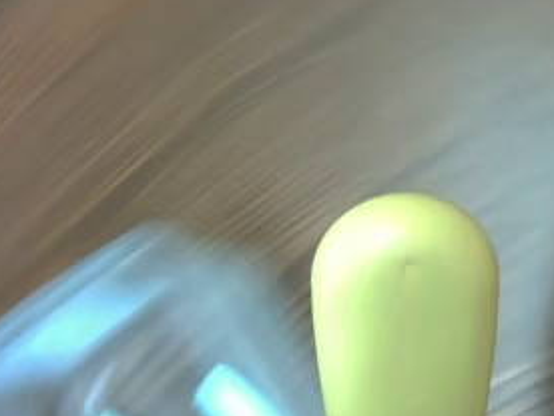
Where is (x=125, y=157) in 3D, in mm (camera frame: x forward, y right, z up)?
(430, -91, 31)

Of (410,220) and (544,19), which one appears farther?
(544,19)

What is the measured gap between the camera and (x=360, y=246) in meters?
0.074

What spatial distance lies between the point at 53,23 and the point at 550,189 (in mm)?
332

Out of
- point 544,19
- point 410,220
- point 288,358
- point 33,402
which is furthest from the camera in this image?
point 33,402

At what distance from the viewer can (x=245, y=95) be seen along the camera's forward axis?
1.297 ft

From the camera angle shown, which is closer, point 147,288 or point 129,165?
point 147,288

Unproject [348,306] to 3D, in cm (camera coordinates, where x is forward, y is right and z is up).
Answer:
(7.6, 0.9, -1.2)

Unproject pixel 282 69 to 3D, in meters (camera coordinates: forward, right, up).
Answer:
(0.385, 0.005, 0.079)

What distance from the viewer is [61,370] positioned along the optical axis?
42.3cm

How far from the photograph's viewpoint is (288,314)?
1.241ft

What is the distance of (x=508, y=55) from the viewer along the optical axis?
0.328 meters

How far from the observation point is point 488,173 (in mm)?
330

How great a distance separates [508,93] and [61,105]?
28.5cm

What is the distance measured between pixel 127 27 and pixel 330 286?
1.272ft

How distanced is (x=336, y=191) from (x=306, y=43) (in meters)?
0.087

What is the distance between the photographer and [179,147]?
1.357ft

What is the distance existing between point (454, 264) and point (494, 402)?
0.936 ft

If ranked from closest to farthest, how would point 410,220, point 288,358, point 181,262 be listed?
point 410,220, point 288,358, point 181,262

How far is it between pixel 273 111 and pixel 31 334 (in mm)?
173

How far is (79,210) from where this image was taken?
1.459ft

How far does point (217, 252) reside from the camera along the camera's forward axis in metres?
0.399

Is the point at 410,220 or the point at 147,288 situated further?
the point at 147,288
